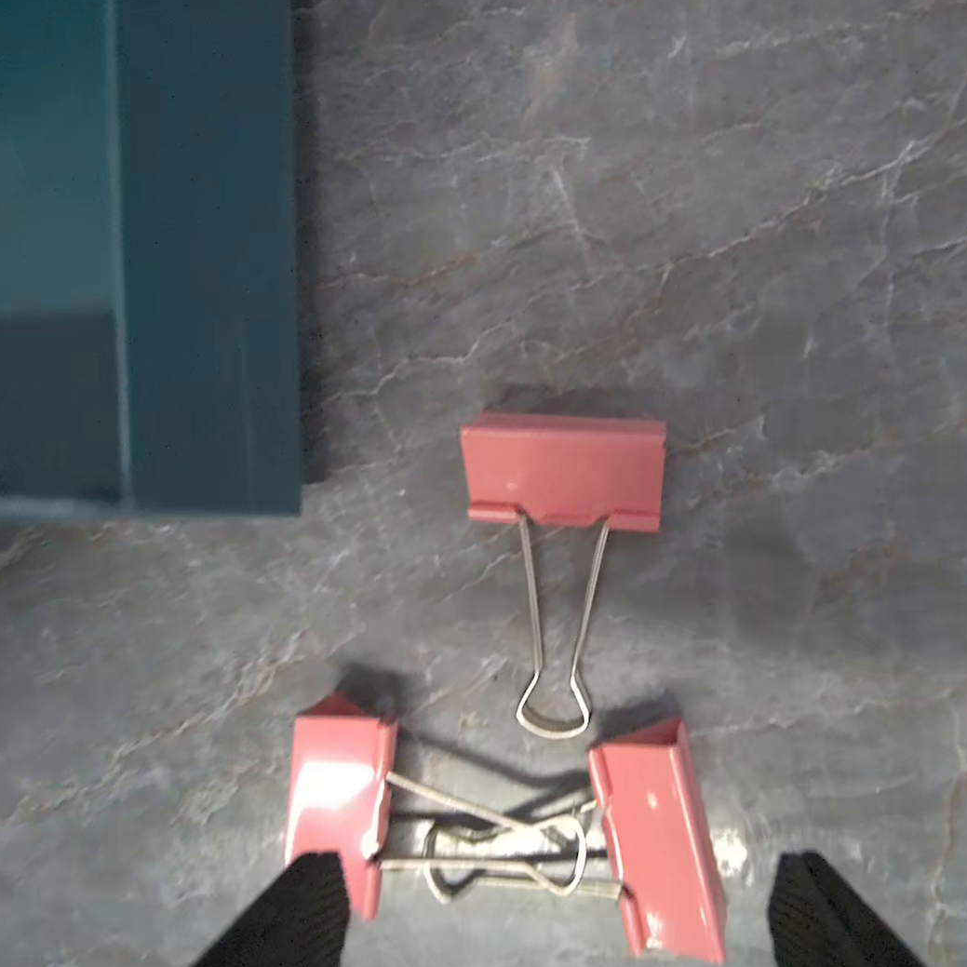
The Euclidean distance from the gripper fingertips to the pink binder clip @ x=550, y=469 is 92 mm.
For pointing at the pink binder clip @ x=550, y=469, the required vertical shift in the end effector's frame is up.
